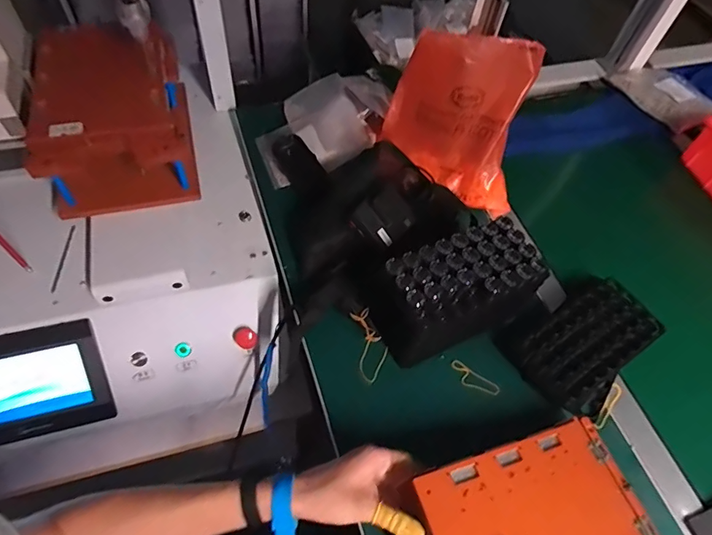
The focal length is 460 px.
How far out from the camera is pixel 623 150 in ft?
2.99

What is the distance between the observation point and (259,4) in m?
1.45

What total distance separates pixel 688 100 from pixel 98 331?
1090mm

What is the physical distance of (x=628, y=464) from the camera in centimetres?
54.5

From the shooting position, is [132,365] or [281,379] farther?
[281,379]

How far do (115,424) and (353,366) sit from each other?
1.168ft

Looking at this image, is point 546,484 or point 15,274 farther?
point 15,274

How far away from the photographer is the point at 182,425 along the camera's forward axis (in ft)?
2.28

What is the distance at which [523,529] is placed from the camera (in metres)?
0.44

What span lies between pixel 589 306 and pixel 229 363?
0.51m

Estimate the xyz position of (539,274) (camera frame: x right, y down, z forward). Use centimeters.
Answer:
(22.1, 0.9, 55.9)

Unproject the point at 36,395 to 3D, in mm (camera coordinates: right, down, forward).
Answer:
(-421, 169, 600)

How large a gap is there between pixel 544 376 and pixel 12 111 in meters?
0.77

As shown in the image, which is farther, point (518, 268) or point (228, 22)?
point (228, 22)

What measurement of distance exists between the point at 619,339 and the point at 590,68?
64.5 cm

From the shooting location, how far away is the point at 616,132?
0.91 metres

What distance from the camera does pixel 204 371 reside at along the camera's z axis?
0.67 m

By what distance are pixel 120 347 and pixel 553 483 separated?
56.0cm

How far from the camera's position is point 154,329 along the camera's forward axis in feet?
2.08

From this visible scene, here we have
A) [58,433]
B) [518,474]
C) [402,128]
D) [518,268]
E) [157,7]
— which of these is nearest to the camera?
[518,474]

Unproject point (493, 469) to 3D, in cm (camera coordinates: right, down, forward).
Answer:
(14.0, 20.6, 46.3)

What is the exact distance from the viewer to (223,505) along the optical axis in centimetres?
43.3

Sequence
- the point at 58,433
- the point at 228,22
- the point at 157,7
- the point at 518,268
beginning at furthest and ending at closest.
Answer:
1. the point at 228,22
2. the point at 157,7
3. the point at 58,433
4. the point at 518,268
